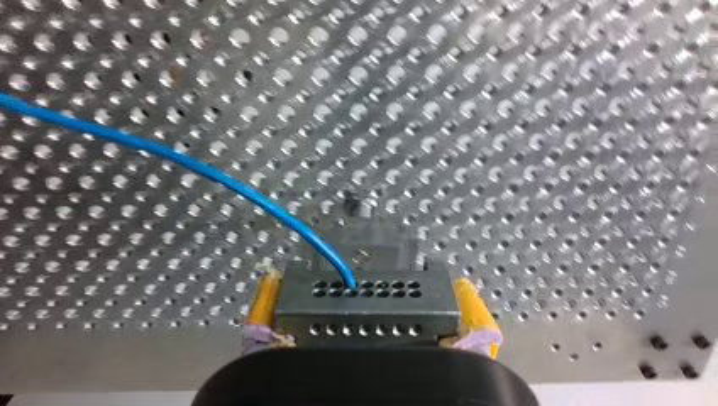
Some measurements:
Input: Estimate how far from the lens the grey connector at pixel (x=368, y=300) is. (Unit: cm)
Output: 11.7 centimeters.
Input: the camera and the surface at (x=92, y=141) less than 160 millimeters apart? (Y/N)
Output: N.
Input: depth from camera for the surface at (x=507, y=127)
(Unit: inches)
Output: 11.2 inches.
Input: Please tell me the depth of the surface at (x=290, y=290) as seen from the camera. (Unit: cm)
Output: 12.1 centimeters.
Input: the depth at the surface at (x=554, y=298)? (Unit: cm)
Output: 34.4 centimeters.
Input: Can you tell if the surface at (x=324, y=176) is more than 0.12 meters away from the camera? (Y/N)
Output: Y.
